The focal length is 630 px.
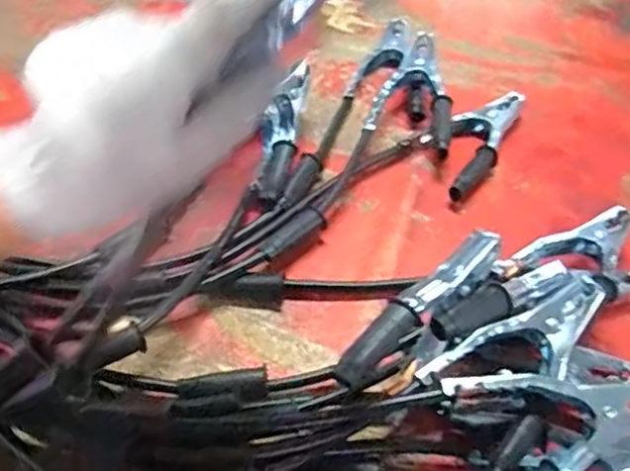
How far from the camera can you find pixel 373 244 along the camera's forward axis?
52.5 centimetres

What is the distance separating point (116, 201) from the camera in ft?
0.91

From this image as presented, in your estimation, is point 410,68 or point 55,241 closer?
point 55,241

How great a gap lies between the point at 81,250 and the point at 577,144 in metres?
0.46

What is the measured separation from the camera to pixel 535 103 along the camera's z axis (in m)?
0.65

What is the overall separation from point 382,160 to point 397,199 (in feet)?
0.14

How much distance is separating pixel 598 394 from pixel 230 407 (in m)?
0.22

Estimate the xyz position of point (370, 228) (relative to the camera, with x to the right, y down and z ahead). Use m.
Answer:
(0.048, -0.006, 0.538)

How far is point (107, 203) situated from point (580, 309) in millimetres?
305

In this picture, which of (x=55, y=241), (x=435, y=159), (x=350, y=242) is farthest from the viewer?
(x=435, y=159)

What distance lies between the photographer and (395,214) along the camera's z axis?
550 mm

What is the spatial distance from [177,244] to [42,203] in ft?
0.84

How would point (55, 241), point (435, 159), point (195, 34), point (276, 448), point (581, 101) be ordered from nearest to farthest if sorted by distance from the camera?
1. point (195, 34)
2. point (276, 448)
3. point (55, 241)
4. point (435, 159)
5. point (581, 101)

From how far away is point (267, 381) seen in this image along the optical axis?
0.43 metres

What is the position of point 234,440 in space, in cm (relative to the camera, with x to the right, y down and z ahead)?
(-4.8, 12.3, 37.7)

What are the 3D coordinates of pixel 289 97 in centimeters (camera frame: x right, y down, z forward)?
(-2.3, -12.4, 56.6)

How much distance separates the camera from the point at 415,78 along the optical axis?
24.21 inches

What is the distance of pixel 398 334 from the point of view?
37.1 centimetres

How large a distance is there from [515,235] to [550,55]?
0.27 m

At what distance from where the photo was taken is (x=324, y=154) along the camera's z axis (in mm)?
595

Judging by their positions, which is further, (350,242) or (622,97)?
(622,97)

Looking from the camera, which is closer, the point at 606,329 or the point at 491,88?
the point at 606,329

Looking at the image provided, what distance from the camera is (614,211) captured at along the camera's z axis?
0.52 meters
